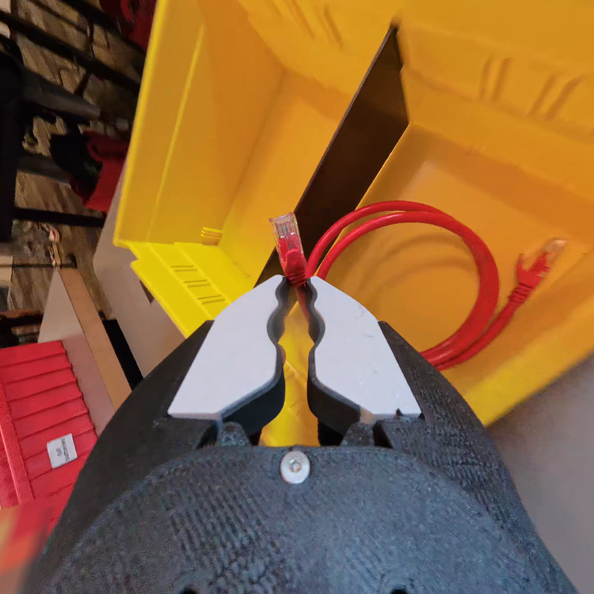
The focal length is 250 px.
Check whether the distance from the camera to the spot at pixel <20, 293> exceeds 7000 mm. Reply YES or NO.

NO.

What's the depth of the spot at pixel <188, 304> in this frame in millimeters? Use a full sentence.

In camera coordinates, the spot at pixel <188, 304> has a depth of 203 mm.

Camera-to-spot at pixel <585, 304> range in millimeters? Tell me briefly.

The depth of the spot at pixel <585, 304> is 113 mm.

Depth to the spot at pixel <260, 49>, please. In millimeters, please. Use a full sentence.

The spot at pixel <260, 49> is at a depth of 197 mm.

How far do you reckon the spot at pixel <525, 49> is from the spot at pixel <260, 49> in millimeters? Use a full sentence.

The actual distance between the spot at pixel <525, 49> and the spot at pixel <260, 49> is close to 189 mm.

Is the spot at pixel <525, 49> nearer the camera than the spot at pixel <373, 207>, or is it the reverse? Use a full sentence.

Of the spot at pixel <525, 49> and the spot at pixel <373, 207>, the shallower in depth is the spot at pixel <525, 49>.

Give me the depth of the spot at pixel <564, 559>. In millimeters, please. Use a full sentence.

Looking through the camera, the spot at pixel <564, 559> is about 158 mm away.

